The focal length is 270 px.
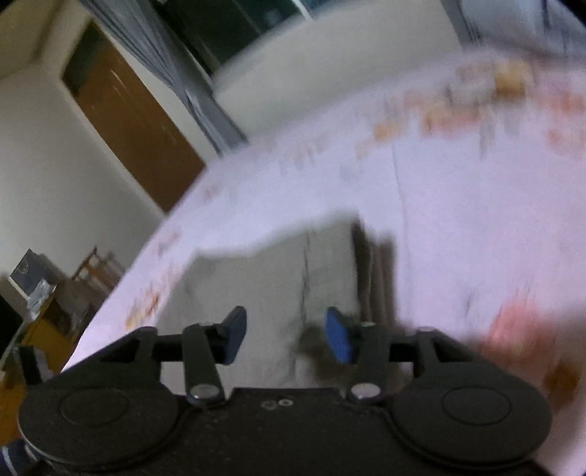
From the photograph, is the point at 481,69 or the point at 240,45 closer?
the point at 481,69

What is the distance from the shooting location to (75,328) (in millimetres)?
1437

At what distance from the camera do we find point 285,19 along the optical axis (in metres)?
1.19

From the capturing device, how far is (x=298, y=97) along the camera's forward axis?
1499mm

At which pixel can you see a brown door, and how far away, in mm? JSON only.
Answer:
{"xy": [136, 121], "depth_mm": 1847}

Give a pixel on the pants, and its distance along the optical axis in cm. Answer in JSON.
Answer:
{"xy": [377, 278], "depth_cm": 24.7}

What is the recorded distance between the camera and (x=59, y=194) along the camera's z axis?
169.7 cm

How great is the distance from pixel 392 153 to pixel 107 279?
230.9 centimetres

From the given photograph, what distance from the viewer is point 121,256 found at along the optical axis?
2.19 metres

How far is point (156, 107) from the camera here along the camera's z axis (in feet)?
5.70

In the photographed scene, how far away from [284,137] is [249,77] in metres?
0.85

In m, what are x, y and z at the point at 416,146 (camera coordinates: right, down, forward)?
(0.211, -0.170, 0.388)

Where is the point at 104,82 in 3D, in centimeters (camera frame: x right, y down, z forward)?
(-157.3, -143.0, 157.7)

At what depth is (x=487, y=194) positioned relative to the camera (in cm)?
23.2

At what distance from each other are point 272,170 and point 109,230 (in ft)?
6.97

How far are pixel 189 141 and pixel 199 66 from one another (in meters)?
0.61

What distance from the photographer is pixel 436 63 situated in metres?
0.73

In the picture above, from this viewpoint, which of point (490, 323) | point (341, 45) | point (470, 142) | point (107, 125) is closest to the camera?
point (490, 323)

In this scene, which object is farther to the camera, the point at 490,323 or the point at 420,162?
the point at 420,162
